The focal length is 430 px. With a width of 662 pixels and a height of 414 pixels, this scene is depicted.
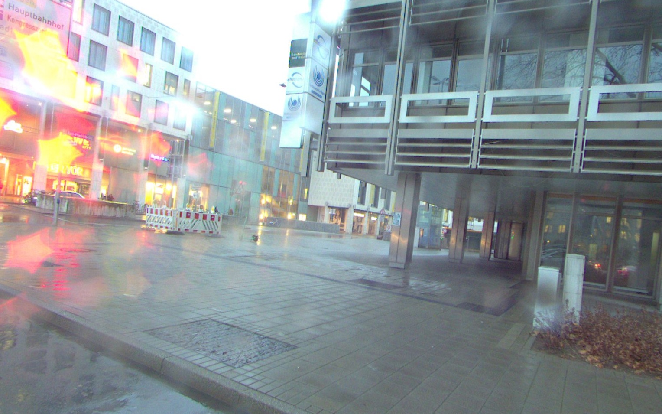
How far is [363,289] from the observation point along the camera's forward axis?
30.2 ft

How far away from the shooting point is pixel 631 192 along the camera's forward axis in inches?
484

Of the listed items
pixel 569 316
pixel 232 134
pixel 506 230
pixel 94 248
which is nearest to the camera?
pixel 569 316

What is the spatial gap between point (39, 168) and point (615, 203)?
46.4 meters

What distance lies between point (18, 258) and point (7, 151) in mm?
42425

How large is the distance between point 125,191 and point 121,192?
49 centimetres

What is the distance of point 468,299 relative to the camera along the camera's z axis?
9375 millimetres

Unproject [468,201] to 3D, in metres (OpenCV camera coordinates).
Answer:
(6.68, -0.27, 20.44)

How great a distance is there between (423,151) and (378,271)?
12.8 feet

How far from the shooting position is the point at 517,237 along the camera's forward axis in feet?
109

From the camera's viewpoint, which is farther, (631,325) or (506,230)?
(506,230)

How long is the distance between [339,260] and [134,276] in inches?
305

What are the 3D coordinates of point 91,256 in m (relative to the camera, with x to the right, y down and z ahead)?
(-5.47, 1.11, 10.01)

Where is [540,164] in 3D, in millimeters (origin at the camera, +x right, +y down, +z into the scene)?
(5815, -1139, 11702)

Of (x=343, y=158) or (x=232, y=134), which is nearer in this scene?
(x=343, y=158)

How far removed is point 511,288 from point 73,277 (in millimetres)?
10488

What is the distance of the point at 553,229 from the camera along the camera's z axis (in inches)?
777

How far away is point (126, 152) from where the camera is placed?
4854 cm

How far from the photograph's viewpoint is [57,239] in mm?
12452

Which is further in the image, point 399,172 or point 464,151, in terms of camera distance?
point 399,172

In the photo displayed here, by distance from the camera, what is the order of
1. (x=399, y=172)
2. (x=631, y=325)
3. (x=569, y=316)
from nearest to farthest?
(x=631, y=325), (x=569, y=316), (x=399, y=172)

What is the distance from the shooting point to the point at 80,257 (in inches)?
380

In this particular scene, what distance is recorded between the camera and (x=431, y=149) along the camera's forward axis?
43.7 feet
